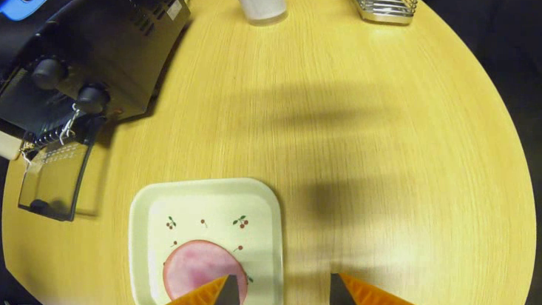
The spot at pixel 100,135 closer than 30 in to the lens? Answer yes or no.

yes

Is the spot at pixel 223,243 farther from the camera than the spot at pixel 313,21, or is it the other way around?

My answer is the spot at pixel 313,21.

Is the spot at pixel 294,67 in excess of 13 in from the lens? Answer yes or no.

no

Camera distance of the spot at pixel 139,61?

Approximately 9.2 in.

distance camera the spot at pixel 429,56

Depth: 8.5 in.

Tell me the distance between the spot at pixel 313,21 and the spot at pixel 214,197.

I'd say 11.2 in.

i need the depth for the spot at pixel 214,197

About 8.4 in from the camera.

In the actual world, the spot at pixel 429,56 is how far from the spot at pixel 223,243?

Roughly 12.5 in in a straight line.

